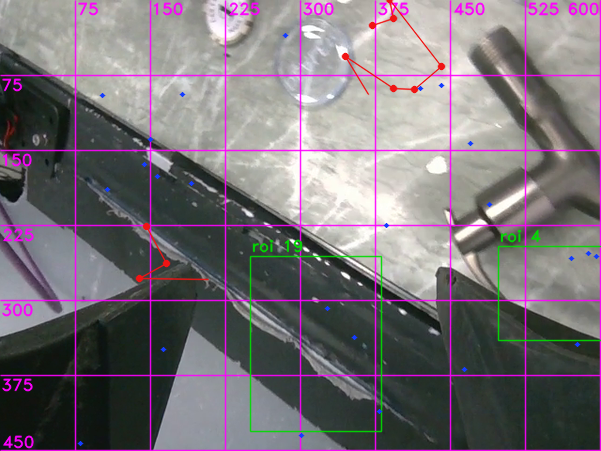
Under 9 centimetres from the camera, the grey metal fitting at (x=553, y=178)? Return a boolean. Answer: false
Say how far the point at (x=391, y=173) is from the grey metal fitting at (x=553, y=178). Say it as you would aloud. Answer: eight centimetres
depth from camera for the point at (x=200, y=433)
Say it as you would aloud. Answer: thirty-six centimetres
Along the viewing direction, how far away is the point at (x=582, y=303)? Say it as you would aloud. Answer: nineteen centimetres
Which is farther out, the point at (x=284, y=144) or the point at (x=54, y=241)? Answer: the point at (x=54, y=241)
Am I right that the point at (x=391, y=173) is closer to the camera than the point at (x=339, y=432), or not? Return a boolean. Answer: true
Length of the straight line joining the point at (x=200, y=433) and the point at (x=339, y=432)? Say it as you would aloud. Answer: fifteen centimetres
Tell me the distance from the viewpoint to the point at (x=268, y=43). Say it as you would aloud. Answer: twenty-five centimetres
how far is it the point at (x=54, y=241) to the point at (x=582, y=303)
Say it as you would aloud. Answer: forty-five centimetres
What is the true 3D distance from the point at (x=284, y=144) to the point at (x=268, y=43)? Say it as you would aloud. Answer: six centimetres
